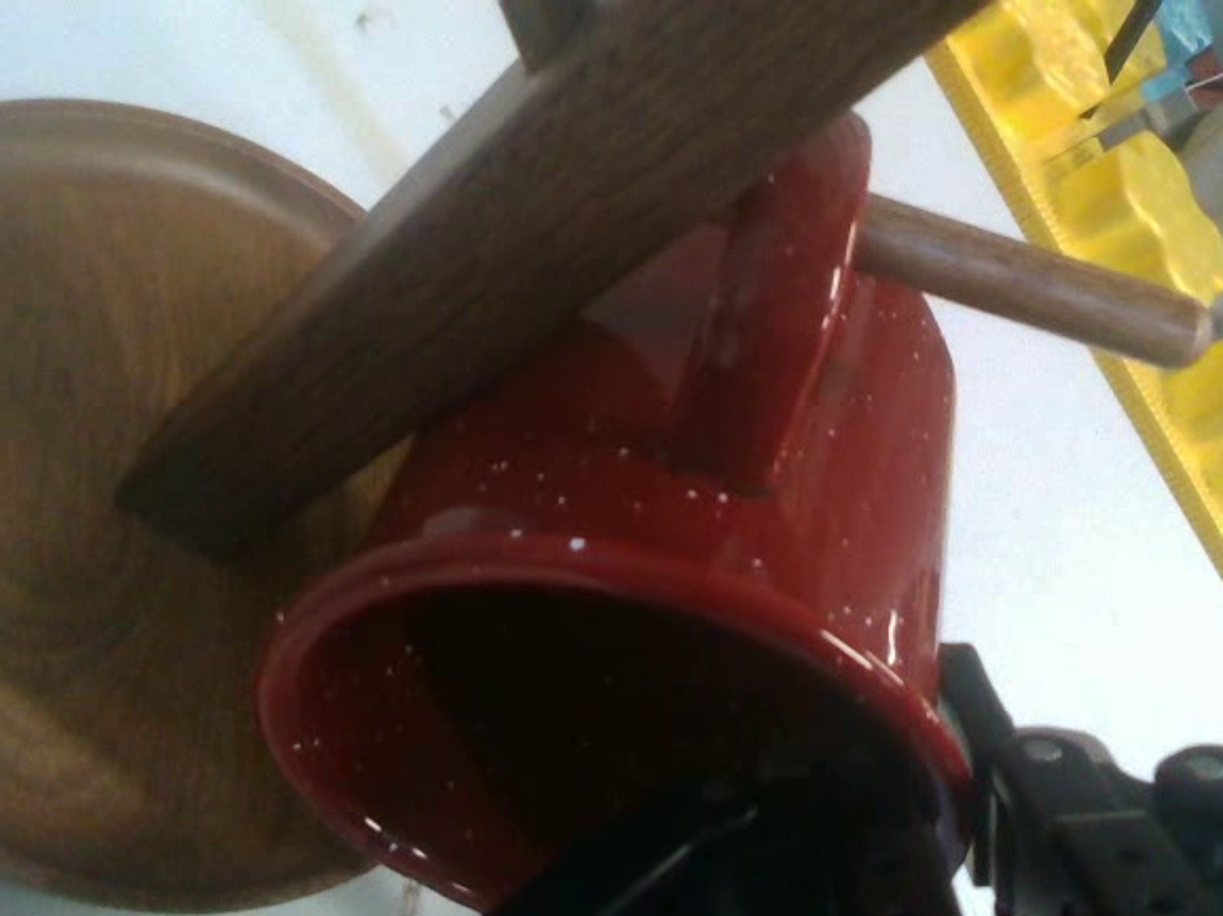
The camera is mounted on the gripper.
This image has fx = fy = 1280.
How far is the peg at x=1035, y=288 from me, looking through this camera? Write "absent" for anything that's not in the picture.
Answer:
15.9 cm
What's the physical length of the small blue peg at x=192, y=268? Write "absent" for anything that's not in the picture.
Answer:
absent
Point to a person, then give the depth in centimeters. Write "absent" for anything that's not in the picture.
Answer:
absent
